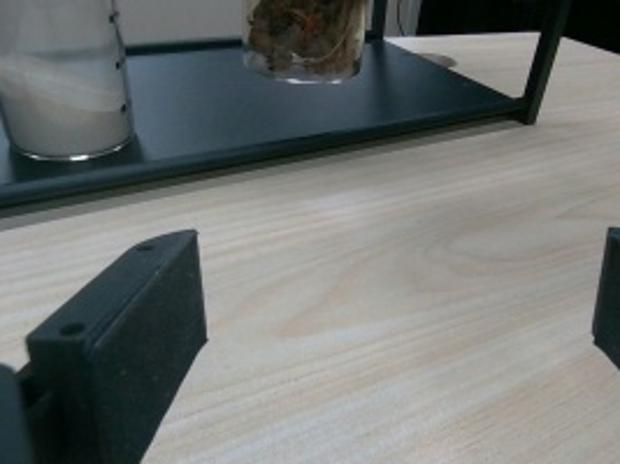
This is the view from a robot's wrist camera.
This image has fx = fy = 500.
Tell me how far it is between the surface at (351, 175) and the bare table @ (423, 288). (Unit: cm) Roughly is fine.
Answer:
My estimate is 9 centimeters.
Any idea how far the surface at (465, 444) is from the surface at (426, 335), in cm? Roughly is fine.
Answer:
Somewhere around 4 centimeters.
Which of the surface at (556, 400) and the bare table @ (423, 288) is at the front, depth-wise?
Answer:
The surface at (556, 400) is nearer.
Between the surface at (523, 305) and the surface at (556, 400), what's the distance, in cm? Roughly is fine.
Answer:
I'd say 4 centimeters.
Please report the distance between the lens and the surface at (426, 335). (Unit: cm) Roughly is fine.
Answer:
18 centimeters.
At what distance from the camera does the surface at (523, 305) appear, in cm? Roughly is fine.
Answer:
It's roughly 19 centimeters from the lens.
